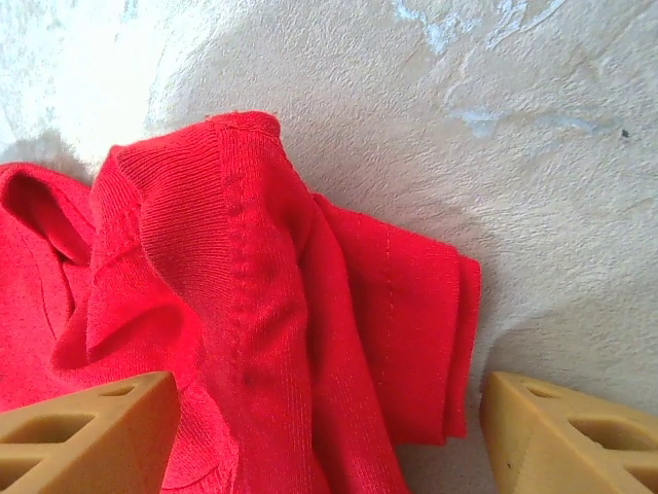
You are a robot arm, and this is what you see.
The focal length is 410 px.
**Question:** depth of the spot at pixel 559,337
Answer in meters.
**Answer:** About 0.084 m

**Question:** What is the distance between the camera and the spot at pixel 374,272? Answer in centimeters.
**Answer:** About 8.7 cm

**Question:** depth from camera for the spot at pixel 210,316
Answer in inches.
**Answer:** About 3.0 in

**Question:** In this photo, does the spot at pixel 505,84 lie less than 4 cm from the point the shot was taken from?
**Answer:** No

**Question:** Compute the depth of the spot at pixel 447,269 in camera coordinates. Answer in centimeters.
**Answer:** About 8.4 cm

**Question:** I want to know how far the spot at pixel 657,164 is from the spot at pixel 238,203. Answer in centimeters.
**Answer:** About 7.2 cm

